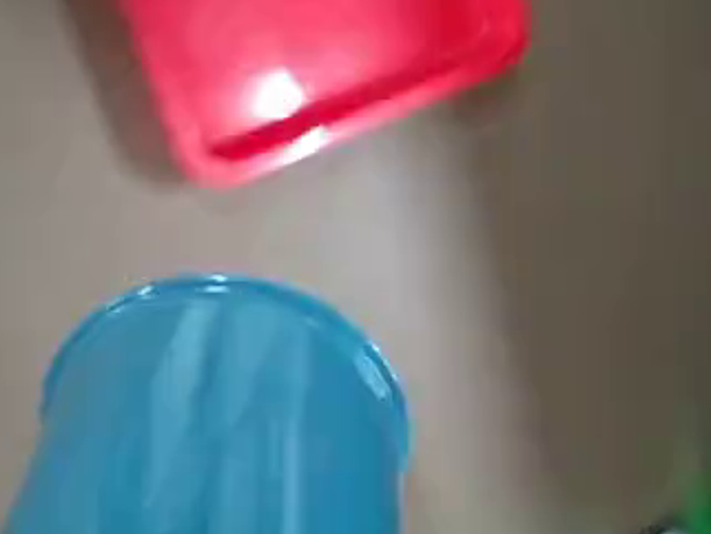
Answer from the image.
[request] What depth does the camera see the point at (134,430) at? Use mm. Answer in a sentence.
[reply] The point at (134,430) sits 126 mm from the camera.
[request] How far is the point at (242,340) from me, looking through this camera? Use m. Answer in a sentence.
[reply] The point at (242,340) sits 0.146 m from the camera.
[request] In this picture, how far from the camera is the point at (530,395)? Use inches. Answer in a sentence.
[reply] The point at (530,395) is at a depth of 29.9 in.
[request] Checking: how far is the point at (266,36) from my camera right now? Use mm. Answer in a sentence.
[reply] Measured from the camera, the point at (266,36) is 574 mm away.
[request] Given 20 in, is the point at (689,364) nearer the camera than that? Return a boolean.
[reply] False
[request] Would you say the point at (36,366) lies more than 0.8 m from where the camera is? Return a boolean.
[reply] False
